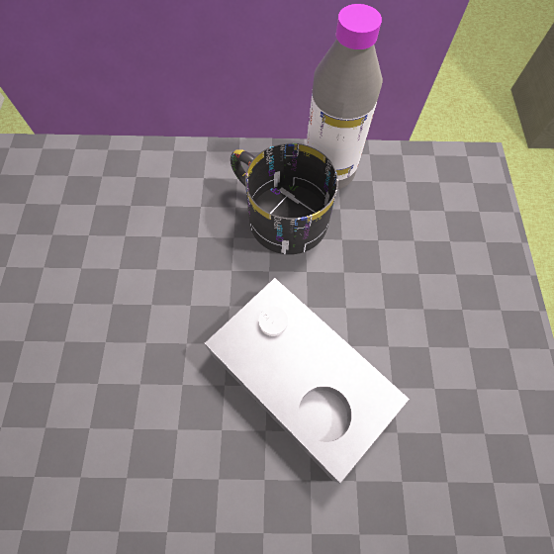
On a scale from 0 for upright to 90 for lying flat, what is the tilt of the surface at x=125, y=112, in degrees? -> 0
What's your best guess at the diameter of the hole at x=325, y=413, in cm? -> 4
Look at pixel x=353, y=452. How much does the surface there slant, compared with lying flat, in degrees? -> 0
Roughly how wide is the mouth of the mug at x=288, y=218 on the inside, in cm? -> 8
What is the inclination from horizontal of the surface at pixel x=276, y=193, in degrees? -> 1
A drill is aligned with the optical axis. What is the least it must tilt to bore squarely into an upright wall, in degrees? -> 66
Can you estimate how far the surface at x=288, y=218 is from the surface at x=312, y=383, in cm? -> 13
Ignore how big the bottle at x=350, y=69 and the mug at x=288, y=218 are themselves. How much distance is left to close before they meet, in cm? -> 1
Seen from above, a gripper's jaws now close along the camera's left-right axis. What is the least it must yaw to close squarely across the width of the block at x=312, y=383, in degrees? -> 47
